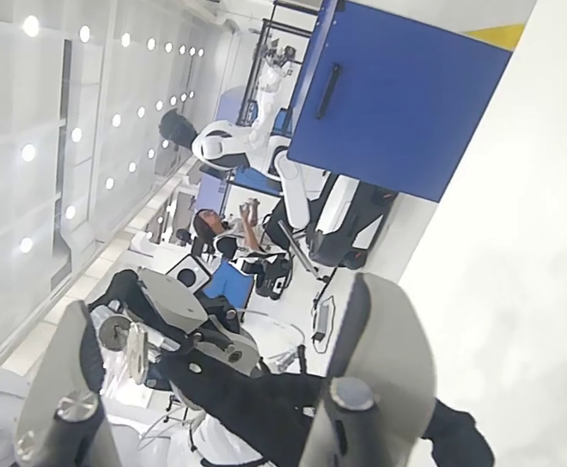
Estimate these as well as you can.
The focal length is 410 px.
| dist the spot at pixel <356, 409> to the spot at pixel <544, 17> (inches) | 28 |
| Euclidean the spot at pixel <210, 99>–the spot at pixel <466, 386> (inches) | 257 |
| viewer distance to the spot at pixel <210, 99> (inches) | 256 |
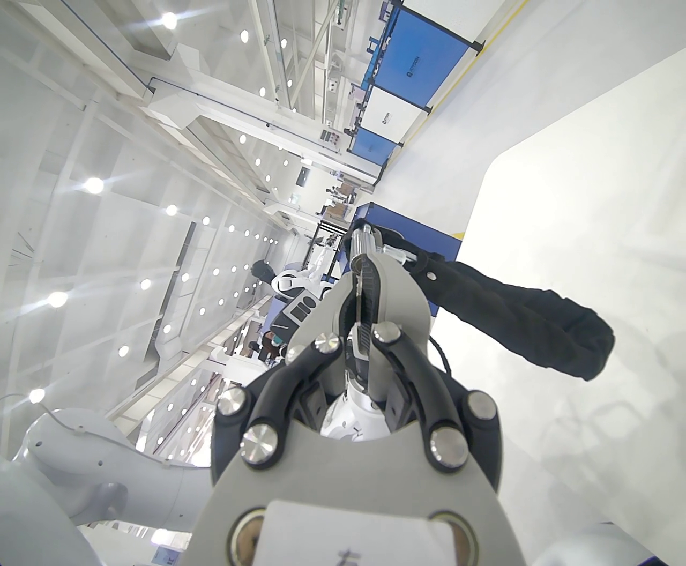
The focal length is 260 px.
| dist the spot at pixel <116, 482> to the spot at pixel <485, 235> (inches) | 31 |
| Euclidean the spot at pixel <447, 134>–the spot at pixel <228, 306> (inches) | 220 |
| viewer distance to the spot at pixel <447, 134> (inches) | 116 |
